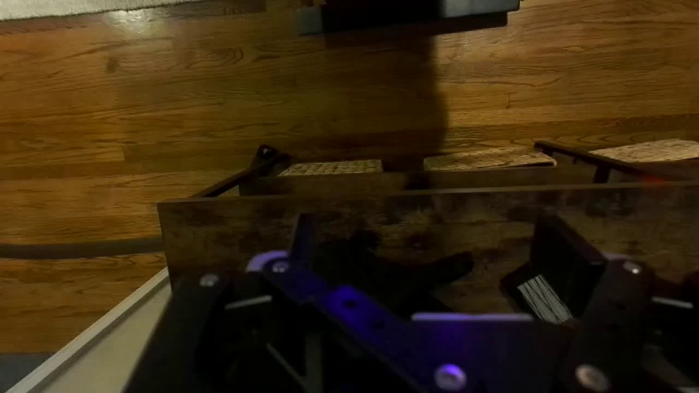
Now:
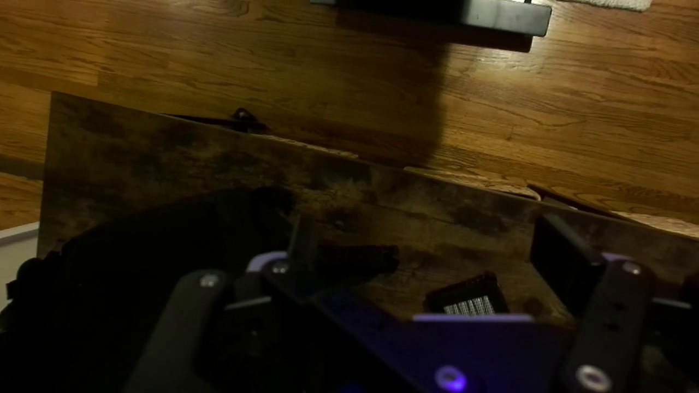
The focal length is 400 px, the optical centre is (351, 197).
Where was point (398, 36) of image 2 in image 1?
[385, 42]
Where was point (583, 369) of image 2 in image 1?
on the gripper
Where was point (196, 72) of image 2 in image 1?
[211, 123]
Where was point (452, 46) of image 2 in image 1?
[436, 37]
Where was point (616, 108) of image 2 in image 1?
[596, 53]
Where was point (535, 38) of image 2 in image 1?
[510, 11]
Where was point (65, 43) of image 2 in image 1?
[84, 130]
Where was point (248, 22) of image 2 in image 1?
[245, 66]
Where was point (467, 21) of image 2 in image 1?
[446, 13]
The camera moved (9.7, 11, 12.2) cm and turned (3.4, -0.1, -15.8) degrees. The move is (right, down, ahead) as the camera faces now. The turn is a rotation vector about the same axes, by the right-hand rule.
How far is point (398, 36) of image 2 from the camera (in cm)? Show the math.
Match in image 1: (385, 42)
Lens distortion: small
With the camera's turn undone = (385, 42) rotated by (-3.4, 0.1, 15.8) degrees = (422, 83)
Shift in y = 83 − 36 = 47 px
Pixels from centre = 83 − 197 = -114 px
Depth = (focal length × move down − pixels from centre × move ahead) ÷ shift = (400 × 11 − (-114) × 12.2) ÷ 47 = (4400 − (-1390.8)) ÷ 47 = 5790.8 ÷ 47 = 123.2 cm
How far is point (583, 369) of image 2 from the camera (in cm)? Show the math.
Match in image 1: it moves with the camera, so can't triangulate
Estimated depth ≈ 7.1 cm
